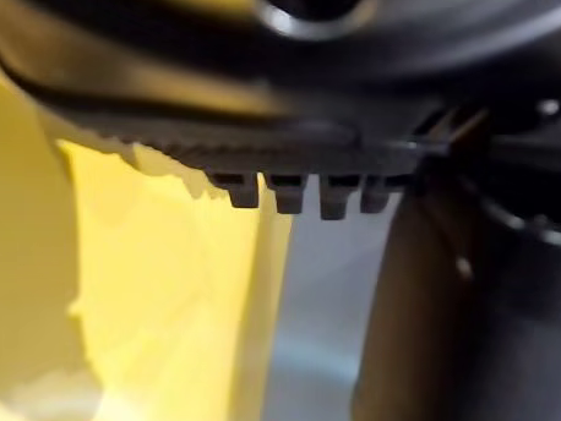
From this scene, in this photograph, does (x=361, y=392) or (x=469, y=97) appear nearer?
(x=469, y=97)

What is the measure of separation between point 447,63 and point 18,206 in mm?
92

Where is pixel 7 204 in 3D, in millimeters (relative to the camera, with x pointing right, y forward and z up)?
(-58, 87, 1)

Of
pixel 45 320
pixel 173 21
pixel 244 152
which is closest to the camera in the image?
pixel 173 21

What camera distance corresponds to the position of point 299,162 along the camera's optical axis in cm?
6.9

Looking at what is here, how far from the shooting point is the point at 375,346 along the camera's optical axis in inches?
2.61

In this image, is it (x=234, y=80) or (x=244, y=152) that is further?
(x=244, y=152)

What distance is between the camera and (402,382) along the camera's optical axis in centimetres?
5.6

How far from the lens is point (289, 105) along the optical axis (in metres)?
0.05

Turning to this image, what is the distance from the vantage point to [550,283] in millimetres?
40

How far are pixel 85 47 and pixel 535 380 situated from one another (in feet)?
0.22

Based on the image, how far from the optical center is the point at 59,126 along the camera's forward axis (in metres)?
0.10

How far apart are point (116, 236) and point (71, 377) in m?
0.04

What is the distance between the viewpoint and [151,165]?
0.15 meters

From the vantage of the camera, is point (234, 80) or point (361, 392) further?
point (361, 392)

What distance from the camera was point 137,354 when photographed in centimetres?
15.1

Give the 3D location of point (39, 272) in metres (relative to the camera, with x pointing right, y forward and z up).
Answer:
(-0.059, 0.097, -0.016)

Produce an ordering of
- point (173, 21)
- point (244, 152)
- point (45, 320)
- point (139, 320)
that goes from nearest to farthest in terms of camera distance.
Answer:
point (173, 21)
point (244, 152)
point (45, 320)
point (139, 320)

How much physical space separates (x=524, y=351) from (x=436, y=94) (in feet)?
0.11

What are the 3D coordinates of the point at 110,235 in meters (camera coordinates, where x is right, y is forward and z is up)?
(-0.054, 0.126, -0.009)

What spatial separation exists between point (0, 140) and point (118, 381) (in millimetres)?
96

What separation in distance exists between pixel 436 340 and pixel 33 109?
0.315 ft

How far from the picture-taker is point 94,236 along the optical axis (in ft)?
0.39
